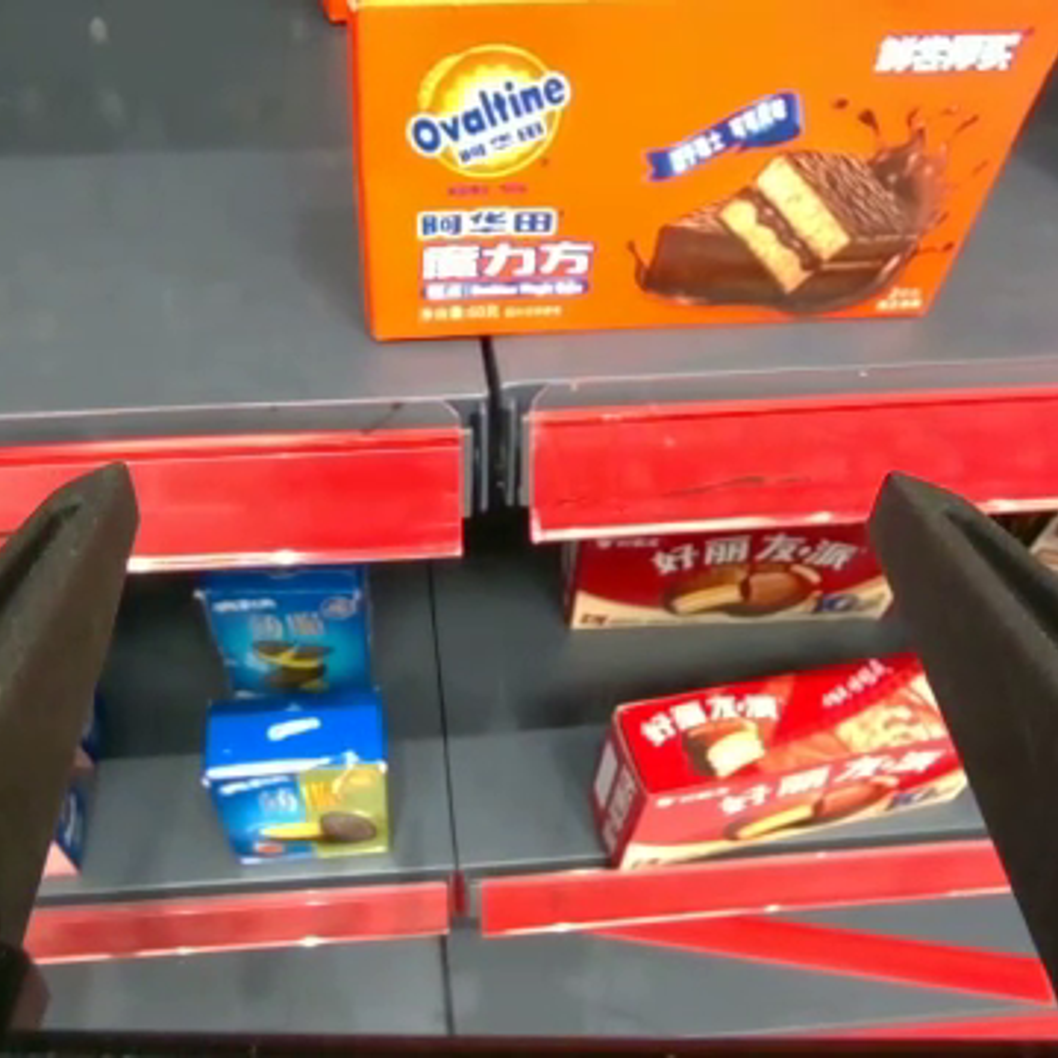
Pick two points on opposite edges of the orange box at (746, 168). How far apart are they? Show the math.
True span ≈ 17.4 cm
Edges: (360, 168), (997, 168)
Span in the image = 997 - 360 = 637 px
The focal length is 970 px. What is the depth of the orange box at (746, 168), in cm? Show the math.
Depth = focal length × true span / span in the image = 970 × 17.4 / 637 = 26.5 cm
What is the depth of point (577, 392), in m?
0.303
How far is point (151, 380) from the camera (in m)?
0.293
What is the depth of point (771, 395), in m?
0.296
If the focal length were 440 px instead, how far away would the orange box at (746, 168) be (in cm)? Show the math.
Depth = focal length × true span / span in the image = 440 × 17.4 / 637 = 12.0 cm
